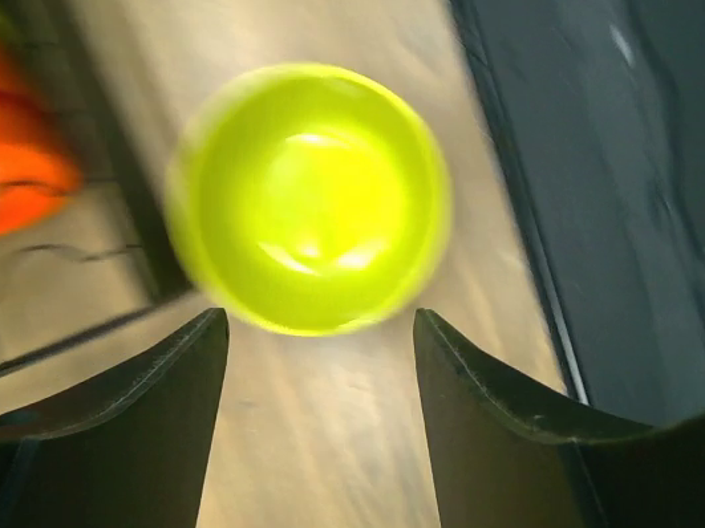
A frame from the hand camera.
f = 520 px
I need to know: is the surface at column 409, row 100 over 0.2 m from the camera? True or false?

True

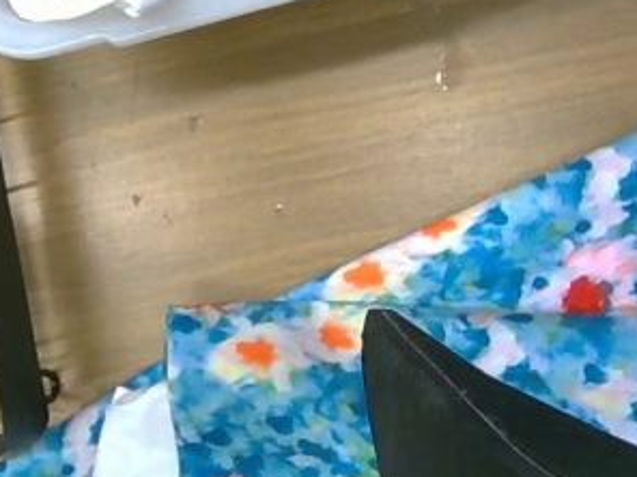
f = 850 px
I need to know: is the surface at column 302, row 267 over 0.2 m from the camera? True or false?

True

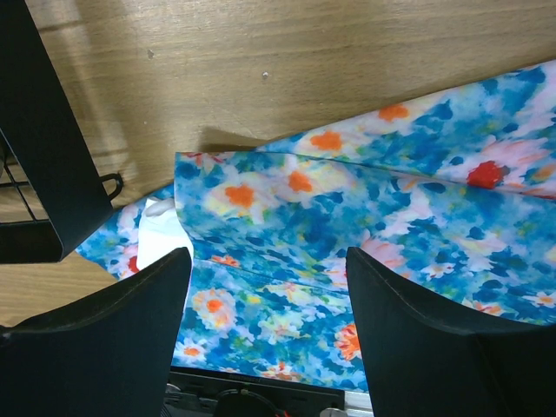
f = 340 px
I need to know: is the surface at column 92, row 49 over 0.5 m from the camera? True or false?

False

